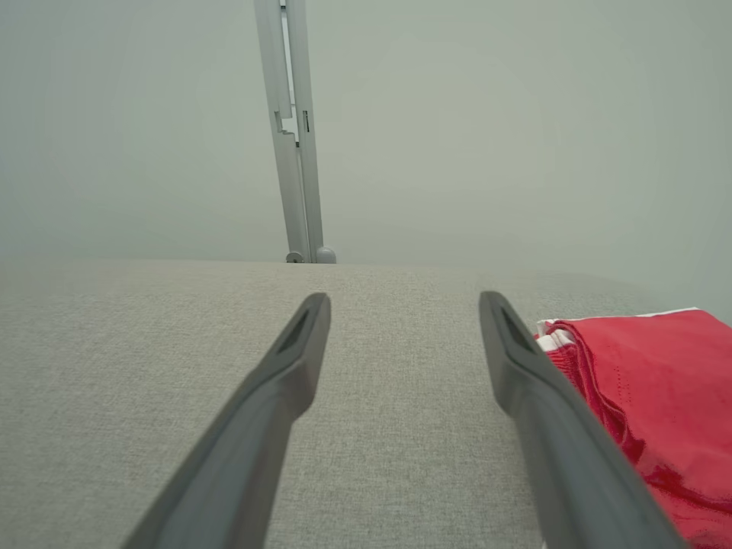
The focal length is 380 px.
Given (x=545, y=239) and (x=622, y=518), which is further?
(x=545, y=239)

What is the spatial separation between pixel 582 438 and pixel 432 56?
0.662m

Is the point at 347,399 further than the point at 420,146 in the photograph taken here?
No

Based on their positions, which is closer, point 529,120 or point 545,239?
point 529,120

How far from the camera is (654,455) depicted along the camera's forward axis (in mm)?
146

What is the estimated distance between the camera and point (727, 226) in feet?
2.175

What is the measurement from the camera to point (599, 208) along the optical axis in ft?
2.236

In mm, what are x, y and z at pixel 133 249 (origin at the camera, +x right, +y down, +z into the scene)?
(-492, -53, 824)

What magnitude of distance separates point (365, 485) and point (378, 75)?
60.8 centimetres

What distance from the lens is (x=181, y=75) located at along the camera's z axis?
645mm

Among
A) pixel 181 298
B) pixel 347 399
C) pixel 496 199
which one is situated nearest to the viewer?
pixel 347 399

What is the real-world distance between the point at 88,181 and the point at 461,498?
2.848 feet

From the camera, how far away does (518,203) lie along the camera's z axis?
696 mm

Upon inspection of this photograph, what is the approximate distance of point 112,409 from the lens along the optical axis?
0.261 m

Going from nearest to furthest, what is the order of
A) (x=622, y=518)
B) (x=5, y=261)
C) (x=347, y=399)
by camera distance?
(x=622, y=518) < (x=347, y=399) < (x=5, y=261)

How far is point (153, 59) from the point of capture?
637 millimetres

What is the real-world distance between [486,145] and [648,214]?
0.343m

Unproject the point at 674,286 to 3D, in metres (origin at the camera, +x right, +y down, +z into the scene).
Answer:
(0.644, 0.025, 0.737)

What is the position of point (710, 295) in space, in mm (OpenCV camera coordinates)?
(727, 45, 735)

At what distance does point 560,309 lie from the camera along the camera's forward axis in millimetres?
368

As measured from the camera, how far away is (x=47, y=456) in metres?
0.232

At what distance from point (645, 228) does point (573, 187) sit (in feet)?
0.569

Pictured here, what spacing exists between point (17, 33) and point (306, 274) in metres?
0.696
